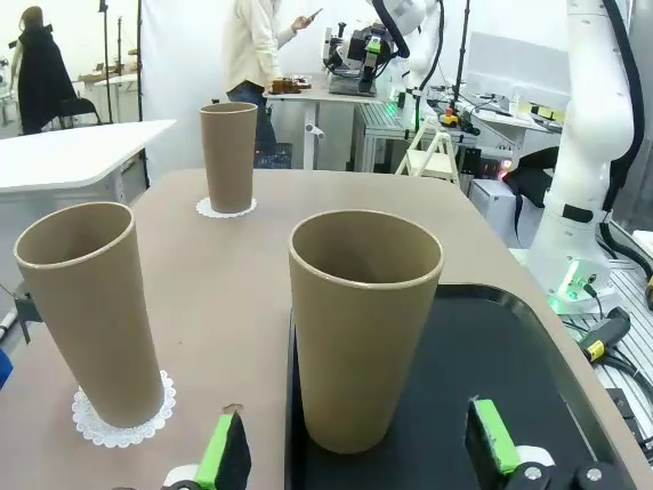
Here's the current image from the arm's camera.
Would a 5 cm slot accommodate the cup at 363,267 widthwise? Return a boolean. False
From this vantage point, how far off is the coaster at 99,433? 26.6 cm.
